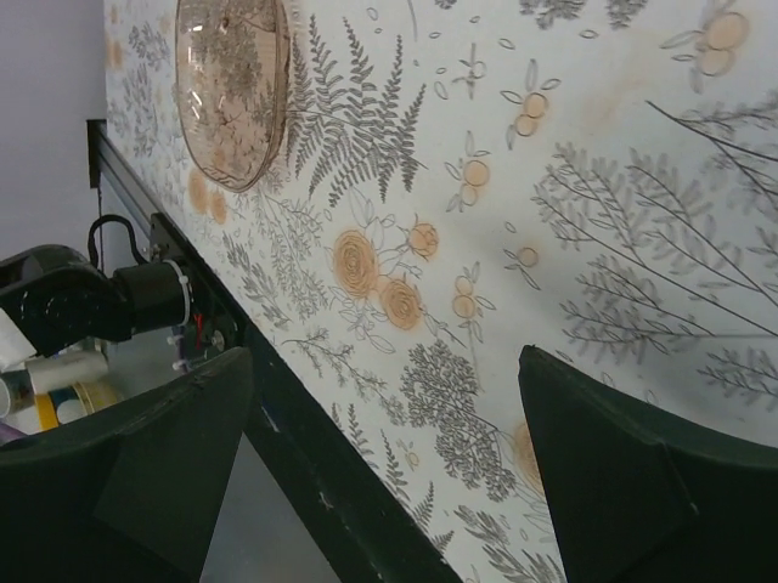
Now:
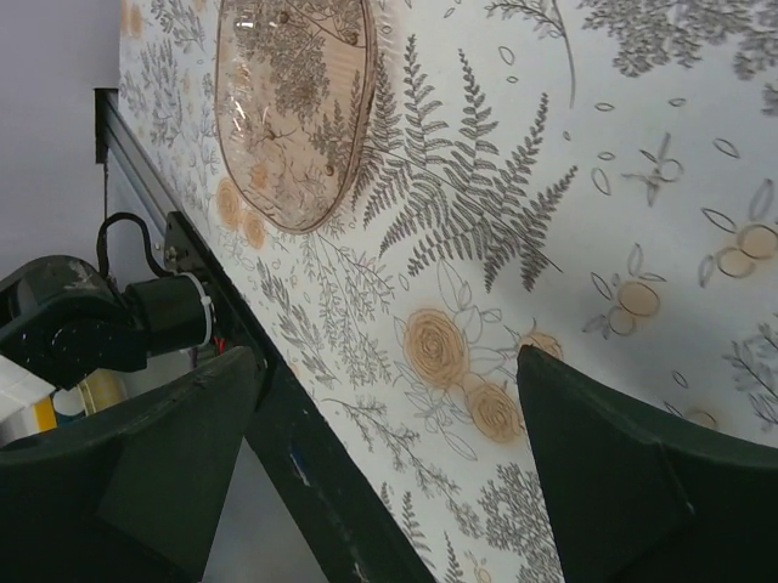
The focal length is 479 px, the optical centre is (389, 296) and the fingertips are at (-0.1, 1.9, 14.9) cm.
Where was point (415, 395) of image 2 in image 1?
[346, 311]
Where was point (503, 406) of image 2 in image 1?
[405, 295]
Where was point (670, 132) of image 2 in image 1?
[474, 42]
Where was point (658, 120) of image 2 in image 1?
[466, 36]
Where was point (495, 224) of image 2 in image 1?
[381, 145]
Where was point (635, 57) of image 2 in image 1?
out of view
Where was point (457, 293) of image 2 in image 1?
[364, 210]
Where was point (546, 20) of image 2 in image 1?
out of view
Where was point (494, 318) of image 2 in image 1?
[390, 223]
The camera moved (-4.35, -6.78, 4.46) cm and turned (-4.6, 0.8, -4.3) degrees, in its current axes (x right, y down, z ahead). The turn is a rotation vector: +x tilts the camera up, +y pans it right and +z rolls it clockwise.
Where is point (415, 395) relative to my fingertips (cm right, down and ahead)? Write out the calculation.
Same point in image 1: (346, 311)
Lens distortion: small
With the camera's turn undone = (346, 311) rotated by (4.6, -0.8, 4.3) degrees = (340, 269)
Disparity in y = 269 - 395 = -126 px
Pixels from centre = 269 - 296 = -27 px
Depth = (focal length * move down - pixels from centre * move ahead) / disparity = (479 * (-6.78) - (-27) * 4.46) / (-126) = (-3247.62 - (-120.42)) / (-126) = -3127.2 / (-126) = 24.8 cm
Right of the camera = (x - centre x) * depth / focal length = (415 - 389) * 24.8 / 479 = 1.3 cm
Down from the camera = (y - centre y) * depth / focal length = (395 - 296) * 24.8 / 479 = 5.1 cm
From the fingertips = (right, down, depth) - fingertips = (1.3, 5.1, 24.8) - (-0.1, 1.9, 14.9) = (1.4, 3.2, 9.9) cm
Between the fingers? no
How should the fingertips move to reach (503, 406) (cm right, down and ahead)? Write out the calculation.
Same point in image 1: (405, 295)
Lens distortion: small
With the camera's turn undone = (405, 295) rotated by (4.6, -0.8, 4.3) degrees = (400, 257)
Disparity in y = 257 - 406 = -149 px
Pixels from centre = 257 - 296 = -39 px
Depth = (focal length * move down - pixels from centre * move ahead) / disparity = (479 * (-6.78) - (-39) * 4.46) / (-149) = (-3247.62 - (-173.94)) / (-149) = -3073.68 / (-149) = 20.6 cm
Right of the camera = (x - centre x) * depth / focal length = (503 - 389) * 20.6 / 479 = 4.9 cm
Down from the camera = (y - centre y) * depth / focal length = (406 - 296) * 20.6 / 479 = 4.7 cm
From the fingertips = (right, down, depth) - fingertips = (4.9, 4.7, 20.6) - (-0.1, 1.9, 14.9) = (5.0, 2.8, 5.7) cm
Between the fingers? no
